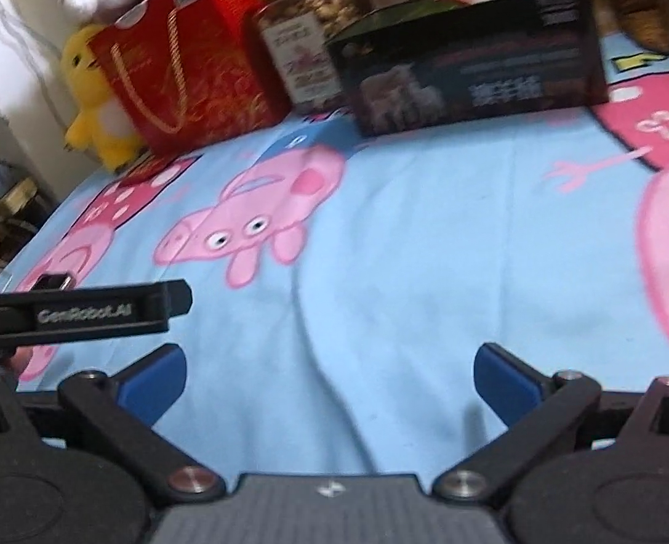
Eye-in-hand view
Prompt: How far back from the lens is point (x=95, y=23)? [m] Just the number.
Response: 0.477

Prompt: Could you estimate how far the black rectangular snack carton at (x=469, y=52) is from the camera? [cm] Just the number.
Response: 28.3

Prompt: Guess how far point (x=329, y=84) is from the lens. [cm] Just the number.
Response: 44.3

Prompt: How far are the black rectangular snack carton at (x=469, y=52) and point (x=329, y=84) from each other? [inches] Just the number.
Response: 7.6

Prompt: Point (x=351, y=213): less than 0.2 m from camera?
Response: no

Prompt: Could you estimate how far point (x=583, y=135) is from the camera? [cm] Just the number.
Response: 24.6

